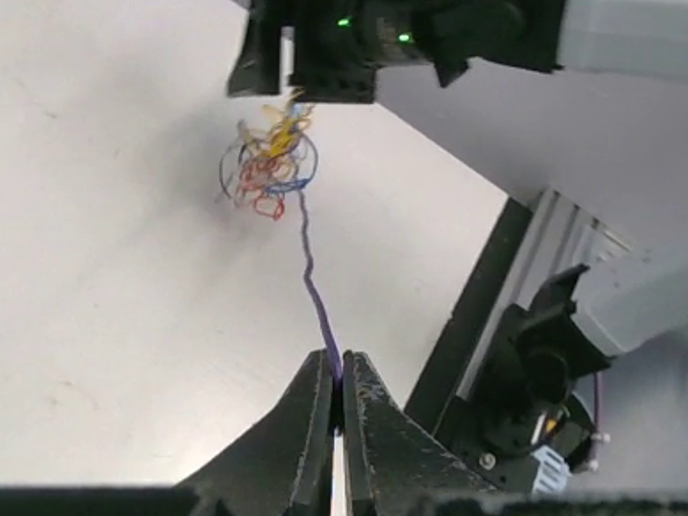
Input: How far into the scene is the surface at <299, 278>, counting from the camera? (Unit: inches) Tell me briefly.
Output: The surface at <299, 278> is at a depth of 25.3 in.
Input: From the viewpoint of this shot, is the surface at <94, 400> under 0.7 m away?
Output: yes
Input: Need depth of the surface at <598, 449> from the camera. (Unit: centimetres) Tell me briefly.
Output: The distance between the lens and the surface at <598, 449> is 66.5 cm.
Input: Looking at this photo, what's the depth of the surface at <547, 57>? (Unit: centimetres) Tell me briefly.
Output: Looking through the camera, the surface at <547, 57> is about 41.4 cm away.
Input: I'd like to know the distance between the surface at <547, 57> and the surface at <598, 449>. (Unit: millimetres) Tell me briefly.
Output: distance from the surface at <547, 57> to the surface at <598, 449> is roughly 415 mm
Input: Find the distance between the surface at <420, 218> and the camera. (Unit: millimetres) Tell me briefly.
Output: From the viewpoint of this photo, the surface at <420, 218> is 749 mm away.
